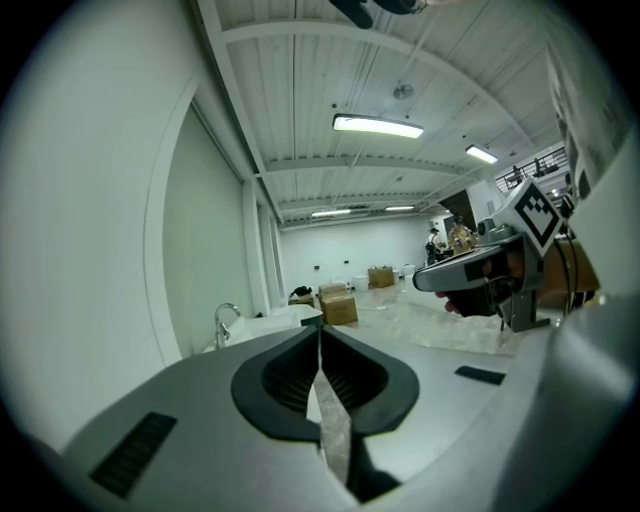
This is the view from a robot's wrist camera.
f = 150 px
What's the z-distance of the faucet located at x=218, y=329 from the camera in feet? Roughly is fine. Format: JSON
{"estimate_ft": 2}
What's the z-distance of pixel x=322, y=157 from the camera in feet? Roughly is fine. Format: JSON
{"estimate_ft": 8}
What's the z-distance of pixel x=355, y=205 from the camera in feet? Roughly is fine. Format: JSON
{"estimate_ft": 16}
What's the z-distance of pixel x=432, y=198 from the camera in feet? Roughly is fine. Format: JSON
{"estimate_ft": 16}
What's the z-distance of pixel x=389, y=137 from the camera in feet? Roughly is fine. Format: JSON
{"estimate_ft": 7}
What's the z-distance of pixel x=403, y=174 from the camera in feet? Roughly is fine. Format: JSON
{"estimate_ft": 11}
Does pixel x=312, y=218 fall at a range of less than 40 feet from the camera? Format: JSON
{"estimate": true}
